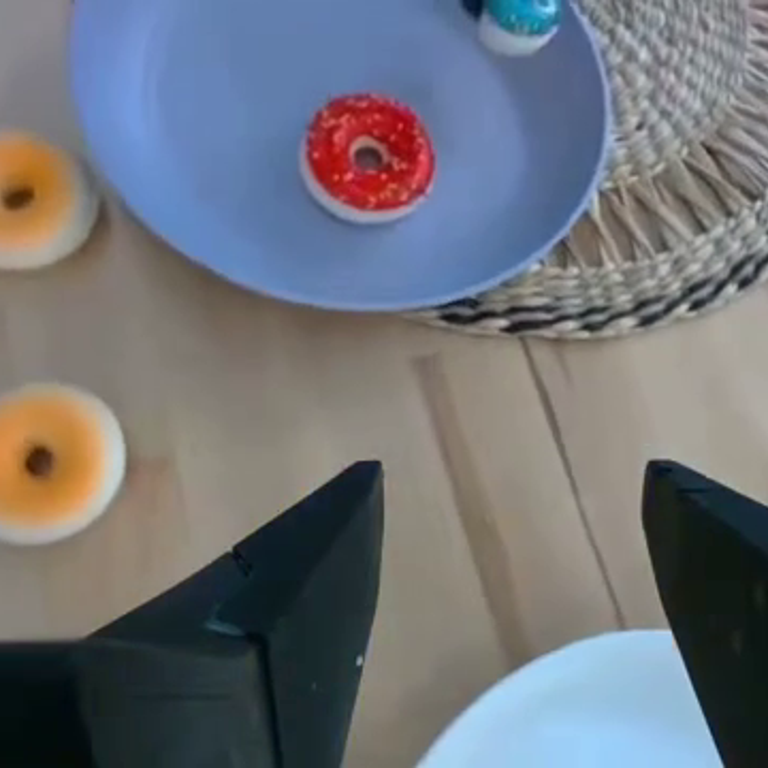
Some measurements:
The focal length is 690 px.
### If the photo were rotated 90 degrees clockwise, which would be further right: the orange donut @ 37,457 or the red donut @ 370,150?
the red donut

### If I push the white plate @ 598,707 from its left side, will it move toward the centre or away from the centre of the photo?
away from the centre

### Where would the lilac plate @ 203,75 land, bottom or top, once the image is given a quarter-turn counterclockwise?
bottom

